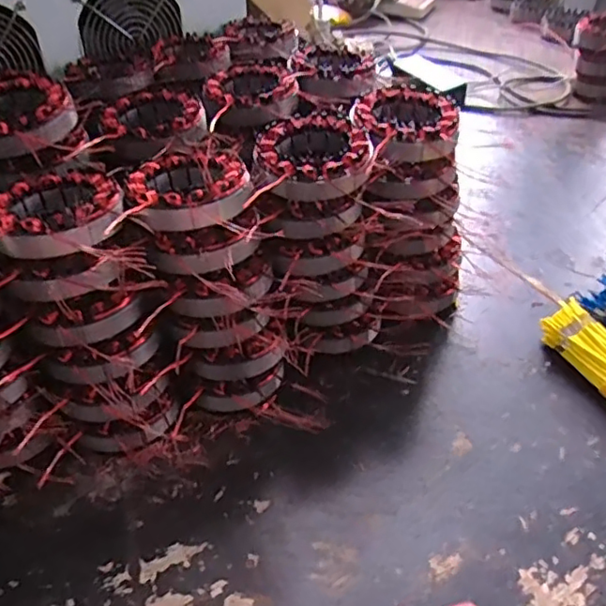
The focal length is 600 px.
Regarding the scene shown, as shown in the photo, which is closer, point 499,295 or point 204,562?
point 204,562

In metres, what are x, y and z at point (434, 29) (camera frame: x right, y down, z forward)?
(0.295, -0.611, 1.341)

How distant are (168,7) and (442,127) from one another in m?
0.383

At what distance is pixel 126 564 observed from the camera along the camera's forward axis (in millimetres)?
393

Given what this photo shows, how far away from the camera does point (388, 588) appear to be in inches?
14.88

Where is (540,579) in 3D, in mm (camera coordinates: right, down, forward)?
(150, 174, 378)

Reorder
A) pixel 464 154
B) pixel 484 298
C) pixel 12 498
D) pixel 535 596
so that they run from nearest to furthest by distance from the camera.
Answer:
pixel 535 596 → pixel 12 498 → pixel 484 298 → pixel 464 154

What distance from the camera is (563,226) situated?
0.700 meters

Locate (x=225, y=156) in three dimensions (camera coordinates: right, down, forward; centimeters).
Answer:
(-5.8, -11.0, 44.8)

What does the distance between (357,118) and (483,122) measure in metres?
0.535

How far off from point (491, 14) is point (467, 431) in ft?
4.274

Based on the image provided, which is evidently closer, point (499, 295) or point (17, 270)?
point (17, 270)

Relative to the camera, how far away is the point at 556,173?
797mm

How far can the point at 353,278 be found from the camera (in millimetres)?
492

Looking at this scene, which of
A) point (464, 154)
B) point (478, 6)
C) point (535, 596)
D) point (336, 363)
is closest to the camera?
point (535, 596)

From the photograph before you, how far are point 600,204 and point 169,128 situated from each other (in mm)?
532

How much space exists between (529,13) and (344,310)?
110.8cm

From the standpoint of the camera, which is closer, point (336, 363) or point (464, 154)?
point (336, 363)

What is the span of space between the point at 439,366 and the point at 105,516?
29.8 cm

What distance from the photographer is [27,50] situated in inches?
24.13

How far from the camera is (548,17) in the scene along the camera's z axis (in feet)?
4.174

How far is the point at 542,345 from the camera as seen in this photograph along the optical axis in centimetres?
53.9

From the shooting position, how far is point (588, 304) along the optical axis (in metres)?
0.559
